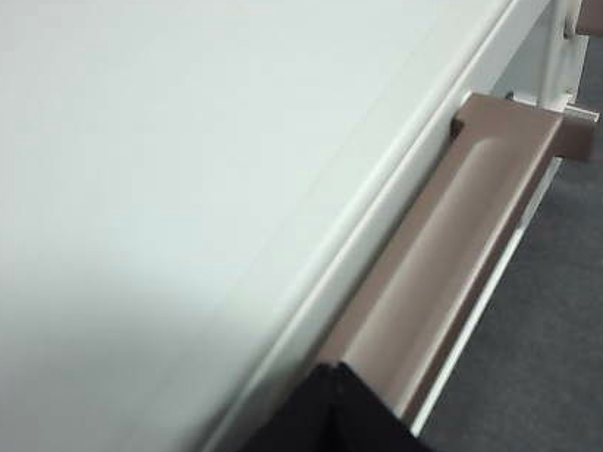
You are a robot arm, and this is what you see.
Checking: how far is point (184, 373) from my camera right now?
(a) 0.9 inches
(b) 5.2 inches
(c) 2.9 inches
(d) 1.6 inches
b

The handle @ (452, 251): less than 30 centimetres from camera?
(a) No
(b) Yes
b

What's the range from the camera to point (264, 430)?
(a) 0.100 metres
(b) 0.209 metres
a

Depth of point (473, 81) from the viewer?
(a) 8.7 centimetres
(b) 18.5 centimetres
b

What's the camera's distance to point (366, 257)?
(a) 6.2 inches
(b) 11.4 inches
a

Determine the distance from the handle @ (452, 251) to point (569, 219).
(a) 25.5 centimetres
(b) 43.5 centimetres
a

